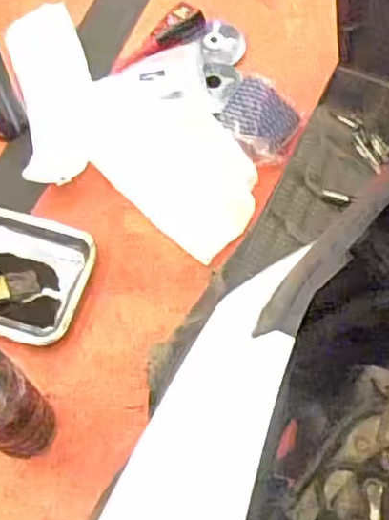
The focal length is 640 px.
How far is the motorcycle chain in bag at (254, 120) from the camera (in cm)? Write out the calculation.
Opposite edges: (229, 95), (286, 153)
Physical size ≈ 13.6 cm
Size in pixels = sqrt((286 - 229)^2 + (153 - 95)^2) = 81 px
Depth = focal length * physical size / size in pixels = 640 * 13.6 / 81 = 107.5 cm
